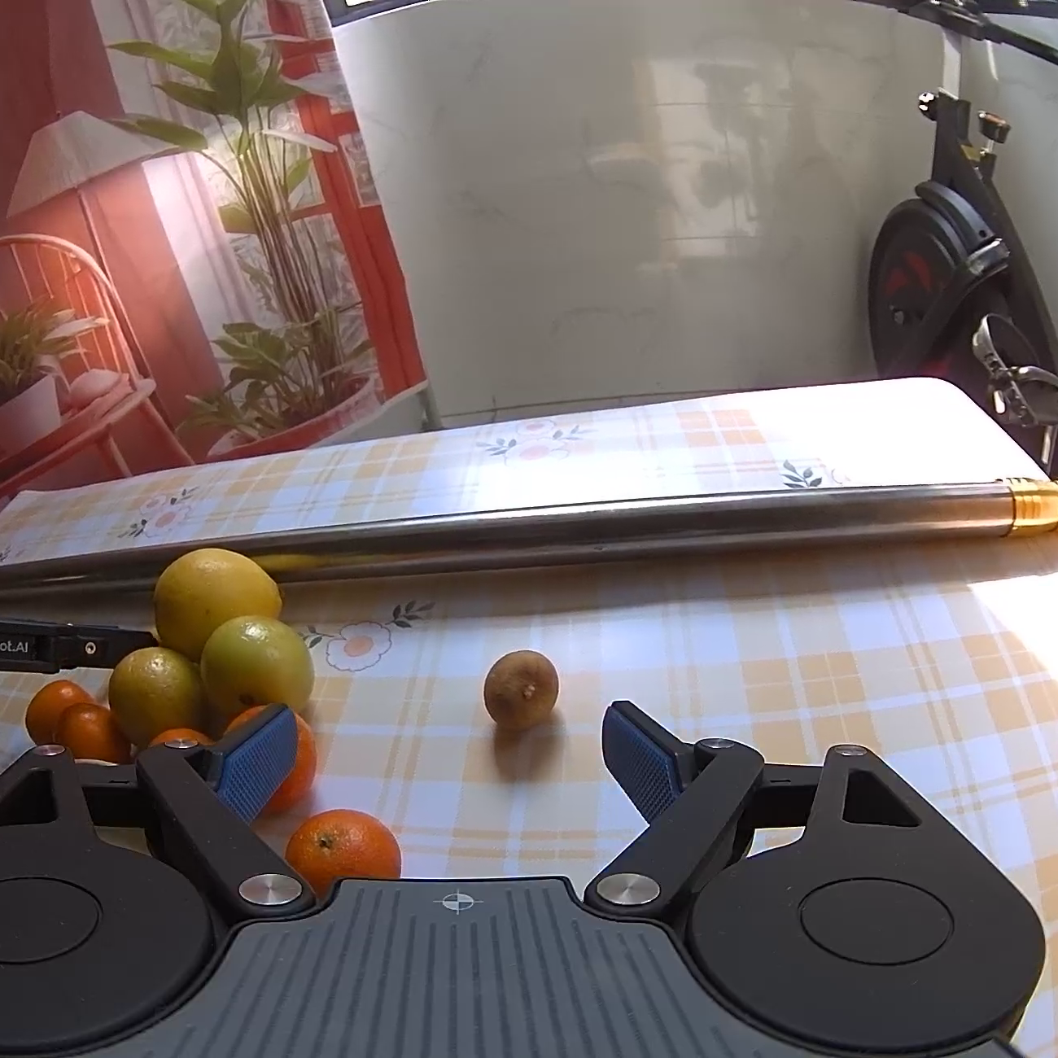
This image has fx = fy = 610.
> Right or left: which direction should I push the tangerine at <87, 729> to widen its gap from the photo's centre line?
left
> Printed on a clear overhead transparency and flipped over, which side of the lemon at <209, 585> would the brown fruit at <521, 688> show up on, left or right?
left
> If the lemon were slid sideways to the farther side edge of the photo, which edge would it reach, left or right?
right
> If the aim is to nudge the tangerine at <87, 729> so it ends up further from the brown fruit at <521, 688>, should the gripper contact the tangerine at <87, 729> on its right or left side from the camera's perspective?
right
